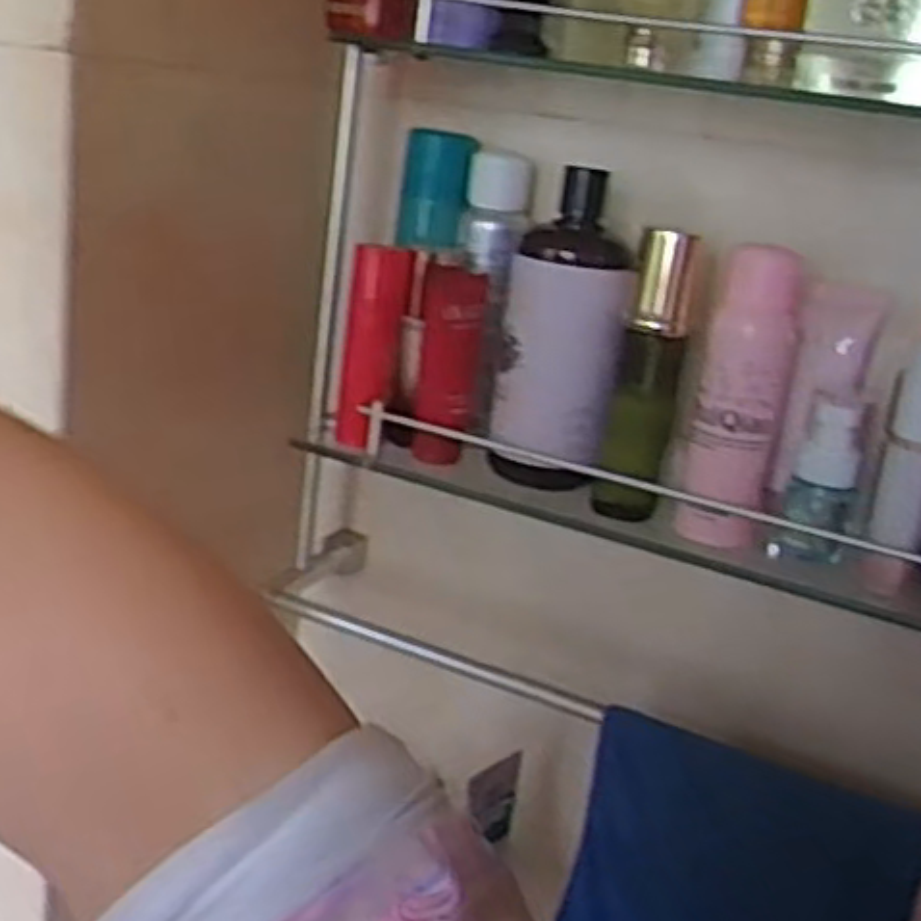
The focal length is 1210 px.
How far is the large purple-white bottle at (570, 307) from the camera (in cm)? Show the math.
Edges: (590, 167), (541, 490)
Actual size ≈ 18.3 cm
Size in pixels = √((590 − 541)² + (490 − 167)²) = 327 px
Distance from the camera = focal length × actual size ÷ size in pixels = 1210 × 18.3 ÷ 327 = 67.7 cm
